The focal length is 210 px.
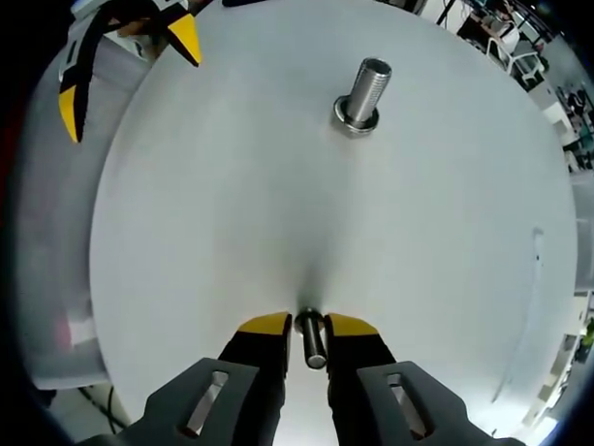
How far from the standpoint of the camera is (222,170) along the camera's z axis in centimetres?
14.6

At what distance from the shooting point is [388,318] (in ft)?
0.434

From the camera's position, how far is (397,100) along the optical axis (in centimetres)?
15.8

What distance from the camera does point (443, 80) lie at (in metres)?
0.167

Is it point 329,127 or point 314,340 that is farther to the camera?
point 329,127

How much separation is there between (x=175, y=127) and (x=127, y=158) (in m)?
0.065

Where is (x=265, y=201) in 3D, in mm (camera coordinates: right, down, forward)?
(-22, -15, 143)

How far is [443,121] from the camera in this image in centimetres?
15.7

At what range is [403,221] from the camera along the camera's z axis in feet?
0.466

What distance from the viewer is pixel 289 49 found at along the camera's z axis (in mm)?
167

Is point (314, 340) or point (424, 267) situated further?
point (424, 267)

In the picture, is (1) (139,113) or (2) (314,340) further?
(1) (139,113)

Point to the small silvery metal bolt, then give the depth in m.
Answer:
(311,346), 0.086 m

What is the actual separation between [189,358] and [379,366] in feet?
0.490

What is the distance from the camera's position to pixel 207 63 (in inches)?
6.51

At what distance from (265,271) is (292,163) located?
0.080 meters

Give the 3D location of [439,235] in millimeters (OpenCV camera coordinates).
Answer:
(118, 10, 141)

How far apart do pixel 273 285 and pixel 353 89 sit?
14.4cm
